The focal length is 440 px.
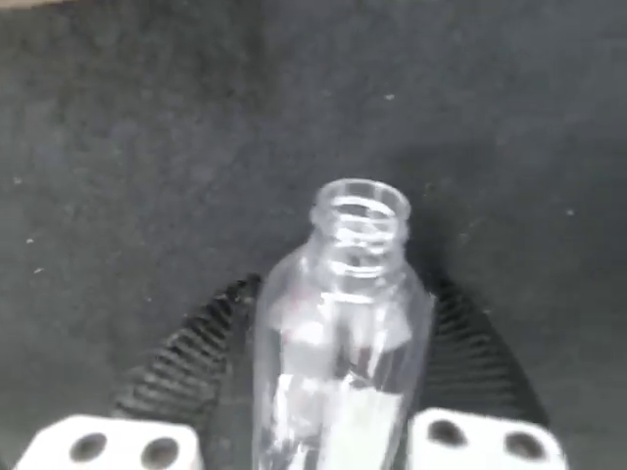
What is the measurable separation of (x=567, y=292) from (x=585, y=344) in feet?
0.062

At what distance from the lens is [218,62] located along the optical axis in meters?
0.100

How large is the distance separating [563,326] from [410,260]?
4.4 centimetres

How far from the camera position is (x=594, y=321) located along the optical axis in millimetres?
117

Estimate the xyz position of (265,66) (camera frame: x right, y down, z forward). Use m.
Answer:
(-0.010, -0.036, 0.099)

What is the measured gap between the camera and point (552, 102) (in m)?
0.092

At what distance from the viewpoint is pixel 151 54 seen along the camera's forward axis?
0.334 feet

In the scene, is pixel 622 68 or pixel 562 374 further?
pixel 562 374

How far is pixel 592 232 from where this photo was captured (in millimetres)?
105

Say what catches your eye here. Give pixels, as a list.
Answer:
- uncapped bottle (358, 220)

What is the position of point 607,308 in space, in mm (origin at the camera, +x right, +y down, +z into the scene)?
(77, 20, 115)

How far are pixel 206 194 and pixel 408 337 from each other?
6.3 cm

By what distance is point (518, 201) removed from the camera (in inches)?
4.11

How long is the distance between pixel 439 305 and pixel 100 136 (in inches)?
3.80

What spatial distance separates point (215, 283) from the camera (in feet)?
0.441

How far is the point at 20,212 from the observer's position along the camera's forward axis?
13.4 centimetres
